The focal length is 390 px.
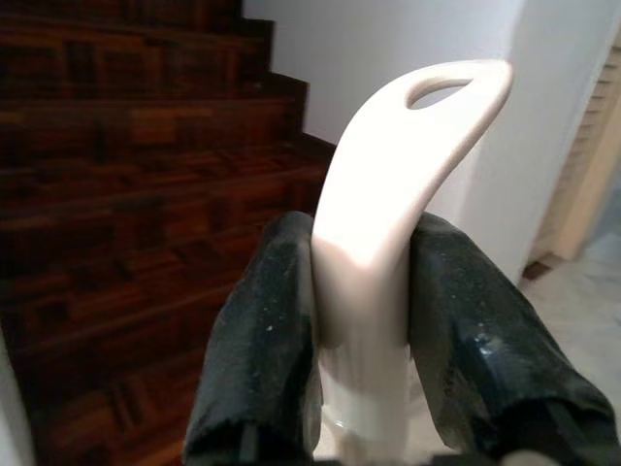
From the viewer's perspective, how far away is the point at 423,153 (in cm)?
6.9

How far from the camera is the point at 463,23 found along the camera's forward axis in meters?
0.82

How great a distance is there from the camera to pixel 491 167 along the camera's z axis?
88.0cm

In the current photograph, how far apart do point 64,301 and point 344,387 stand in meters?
0.86

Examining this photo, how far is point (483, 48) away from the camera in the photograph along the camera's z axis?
2.648 feet

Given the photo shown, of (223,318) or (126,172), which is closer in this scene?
(223,318)

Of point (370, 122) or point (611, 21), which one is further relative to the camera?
point (611, 21)

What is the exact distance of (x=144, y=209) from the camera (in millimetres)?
854

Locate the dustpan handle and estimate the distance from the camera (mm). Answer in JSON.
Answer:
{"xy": [388, 185], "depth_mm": 69}

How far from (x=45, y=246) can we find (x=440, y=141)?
3.016ft

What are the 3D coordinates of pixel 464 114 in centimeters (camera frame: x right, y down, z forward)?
(2.7, -2.0, 6.9)

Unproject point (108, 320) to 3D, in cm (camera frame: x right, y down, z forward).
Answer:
(-40.0, 18.6, 77.1)

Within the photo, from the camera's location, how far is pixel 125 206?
2.732 feet

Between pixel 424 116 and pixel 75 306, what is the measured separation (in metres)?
0.87

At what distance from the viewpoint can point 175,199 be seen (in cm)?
88.4

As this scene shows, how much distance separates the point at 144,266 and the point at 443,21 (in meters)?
0.85

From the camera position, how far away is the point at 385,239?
68 millimetres
